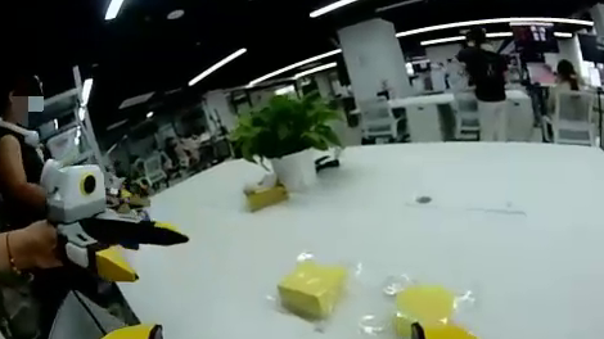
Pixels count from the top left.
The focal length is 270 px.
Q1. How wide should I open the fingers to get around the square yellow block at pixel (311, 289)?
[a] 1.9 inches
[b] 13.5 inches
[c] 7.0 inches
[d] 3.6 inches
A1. d

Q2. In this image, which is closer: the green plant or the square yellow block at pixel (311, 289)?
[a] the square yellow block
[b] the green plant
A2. a

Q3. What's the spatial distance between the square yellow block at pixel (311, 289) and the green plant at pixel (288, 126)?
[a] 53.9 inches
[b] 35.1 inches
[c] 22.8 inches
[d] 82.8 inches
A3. c

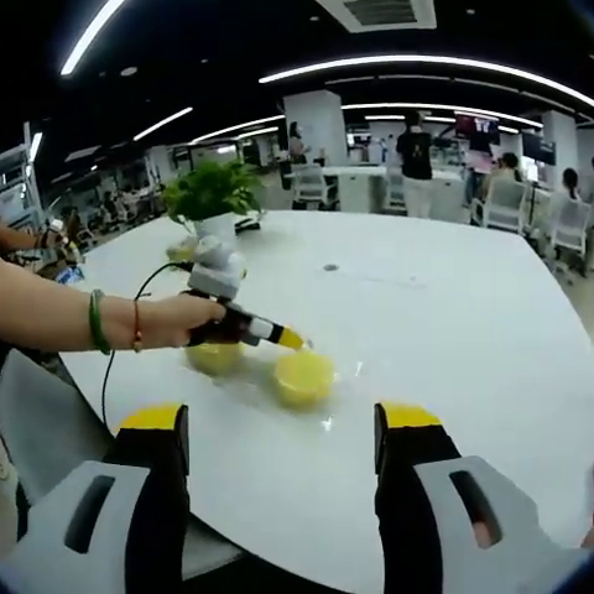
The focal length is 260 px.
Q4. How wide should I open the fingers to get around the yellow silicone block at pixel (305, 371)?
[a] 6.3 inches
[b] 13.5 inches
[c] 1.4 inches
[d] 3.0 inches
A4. d

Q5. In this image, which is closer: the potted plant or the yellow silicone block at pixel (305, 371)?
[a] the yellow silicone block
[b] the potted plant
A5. a

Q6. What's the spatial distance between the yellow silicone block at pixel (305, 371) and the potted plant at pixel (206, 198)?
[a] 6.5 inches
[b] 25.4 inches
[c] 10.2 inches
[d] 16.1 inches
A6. b

